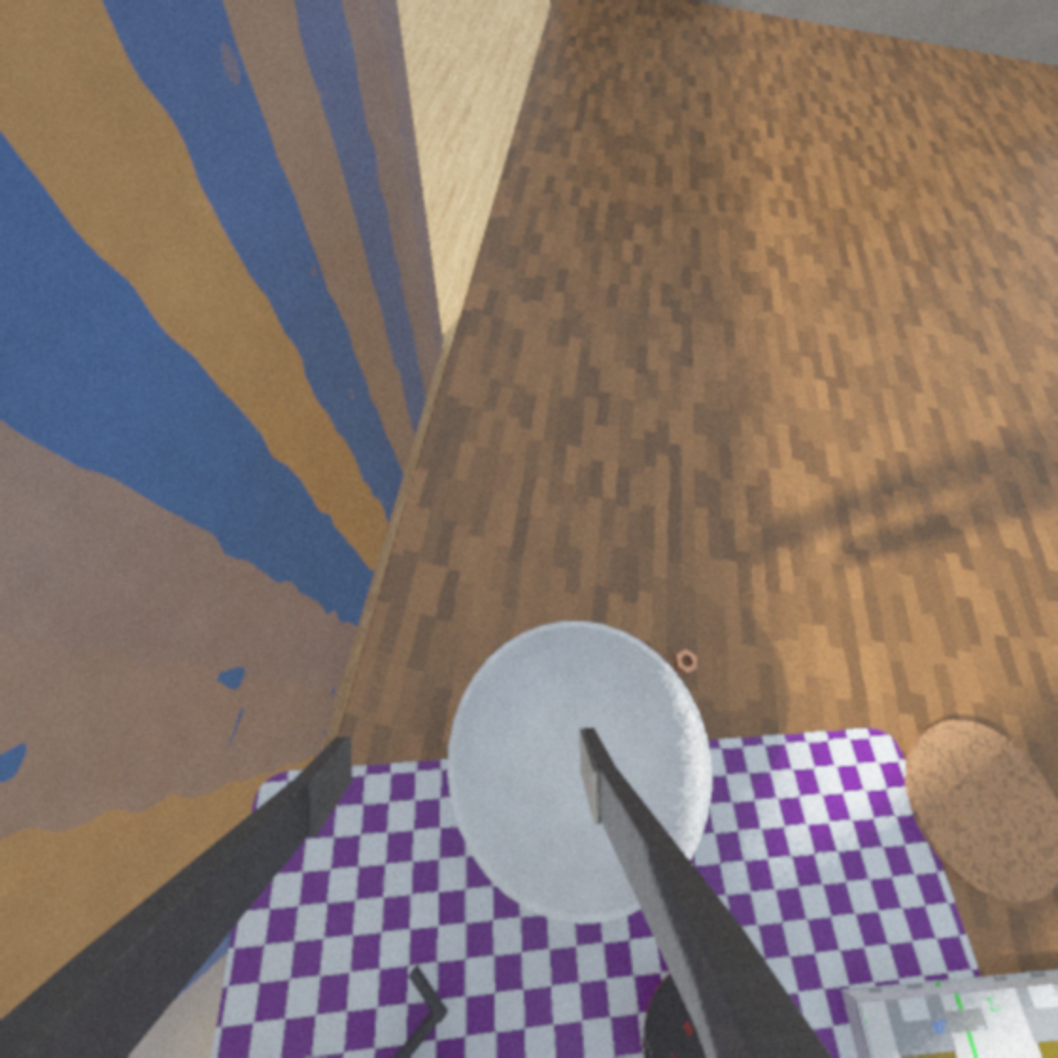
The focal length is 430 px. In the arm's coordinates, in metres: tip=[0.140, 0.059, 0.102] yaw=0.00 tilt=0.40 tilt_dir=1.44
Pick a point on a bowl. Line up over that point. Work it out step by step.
Bowl: pixel (537, 764)
Going straight down, the gripper lands at: (476, 738)
Offset right in the picture ≈ 0.036 m
Offset up in the picture ≈ -0.016 m
Picture right, in the arm's axes = (cos(yaw), sin(yaw)) = (cos(0.00), sin(0.00)) = (1.000, 0.000)
Picture up, in the arm's axes = (-sin(yaw), cos(yaw)) = (0.000, 1.000)
Move = offset right × picture right + offset up × picture up = 0.036 × (1.000, 0.000) + (-0.016) × (0.000, 1.000) = (0.036, -0.016) m
Goal = tip + move = (0.140, 0.059) + (0.036, -0.016) = (0.176, 0.043) m
Distance to move = √(0.036² + (-0.016)²) = 0.039 m
Lined up already (within 0.02 m)? 0.039 ≥ 0.02, so no
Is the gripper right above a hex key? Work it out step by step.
Hex key: pixel (429, 1021)
Going straight down, the gripper lands at: (476, 738)
Offset right in the picture ≈ -0.021 m
Offset up in the picture ≈ -0.125 m
Picture right, in the arm's axes = (cos(yaw), sin(yaw)) = (cos(0.00), sin(0.00)) = (1.000, 0.000)
Picture up, in the arm's axes = (-sin(yaw), cos(yaw)) = (0.000, 1.000)
Move = offset right × picture right + offset up × picture up = -0.021 × (1.000, 0.000) + (-0.125) × (0.000, 1.000) = (-0.021, -0.125) m
Goal = tip + move = (0.140, 0.059) + (-0.021, -0.125) = (0.119, -0.066) m
Distance to move = √((-0.021)² + (-0.125)²) = 0.127 m
Lined up (within 0.02 m)? 0.127 ≥ 0.02, so no
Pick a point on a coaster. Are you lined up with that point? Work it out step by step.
Coaster: pixel (985, 809)
Going straight down, the gripper lands at: (476, 738)
Offset right in the picture ≈ 0.317 m
Offset up in the picture ≈ -0.052 m
Picture right, in the arm's axes = (cos(yaw), sin(yaw)) = (cos(0.00), sin(0.00)) = (1.000, 0.000)
Picture up, in the arm's axes = (-sin(yaw), cos(yaw)) = (0.000, 1.000)
Move = offset right × picture right + offset up × picture up = 0.317 × (1.000, 0.000) + (-0.052) × (0.000, 1.000) = (0.317, -0.052) m
Goal = tip + move = (0.140, 0.059) + (0.317, -0.052) = (0.457, 0.007) m
Distance to move = √(0.317² + (-0.052)²) = 0.321 m
Lined up (within 0.02 m)? 0.321 ≥ 0.02, so no
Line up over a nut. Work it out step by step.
Nut: pixel (690, 658)
Going straight down, the gripper lands at: (476, 738)
Offset right in the picture ≈ 0.143 m
Offset up in the picture ≈ 0.043 m
Picture right, in the arm's axes = (cos(yaw), sin(yaw)) = (cos(0.00), sin(0.00)) = (1.000, 0.000)
Picture up, in the arm's axes = (-sin(yaw), cos(yaw)) = (0.000, 1.000)
Move = offset right × picture right + offset up × picture up = 0.143 × (1.000, 0.000) + 0.043 × (0.000, 1.000) = (0.143, 0.043) m
Goal = tip + move = (0.140, 0.059) + (0.143, 0.043) = (0.283, 0.102) m
Distance to move = √(0.143² + 0.043²) = 0.149 m
Lined up already (within 0.02 m)? 0.149 ≥ 0.02, so no
